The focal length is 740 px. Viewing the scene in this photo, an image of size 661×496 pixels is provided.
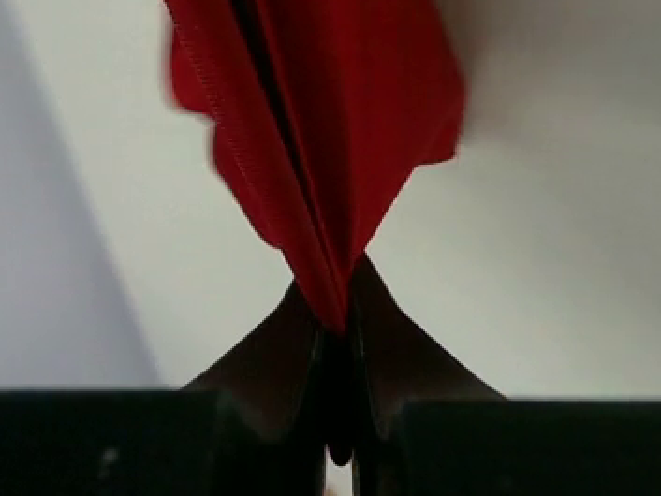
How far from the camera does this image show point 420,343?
9.8cm

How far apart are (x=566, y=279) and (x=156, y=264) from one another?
36.3cm

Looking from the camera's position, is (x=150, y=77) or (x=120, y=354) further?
(x=120, y=354)

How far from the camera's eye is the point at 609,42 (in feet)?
0.55

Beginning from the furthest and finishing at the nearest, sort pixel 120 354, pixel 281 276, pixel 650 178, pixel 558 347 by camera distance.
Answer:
pixel 120 354
pixel 281 276
pixel 558 347
pixel 650 178

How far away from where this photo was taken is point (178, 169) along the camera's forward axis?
40.8 cm

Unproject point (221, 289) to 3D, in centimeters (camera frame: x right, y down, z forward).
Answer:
(-6.5, 2.4, 44.9)

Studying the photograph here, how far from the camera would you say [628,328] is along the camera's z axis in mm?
210

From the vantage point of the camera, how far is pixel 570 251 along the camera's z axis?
212 millimetres

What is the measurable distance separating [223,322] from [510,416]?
44.9cm

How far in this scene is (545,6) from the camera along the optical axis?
0.17 metres

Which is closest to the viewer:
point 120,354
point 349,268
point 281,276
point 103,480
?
point 103,480

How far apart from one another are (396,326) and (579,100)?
4.15 inches

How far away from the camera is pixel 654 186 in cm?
17.8

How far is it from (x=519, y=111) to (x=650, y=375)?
0.09 m

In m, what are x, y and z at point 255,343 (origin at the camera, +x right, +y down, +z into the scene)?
(-0.010, 0.012, 0.099)

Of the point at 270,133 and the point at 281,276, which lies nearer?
the point at 270,133

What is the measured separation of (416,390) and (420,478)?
5.0cm

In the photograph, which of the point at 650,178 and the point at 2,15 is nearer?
the point at 650,178

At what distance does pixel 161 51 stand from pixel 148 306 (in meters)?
0.29

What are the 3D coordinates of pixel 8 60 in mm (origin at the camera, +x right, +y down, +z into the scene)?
(-224, -130, 505)

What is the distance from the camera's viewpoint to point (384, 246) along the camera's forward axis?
0.936 ft

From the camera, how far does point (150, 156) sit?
43.1 centimetres
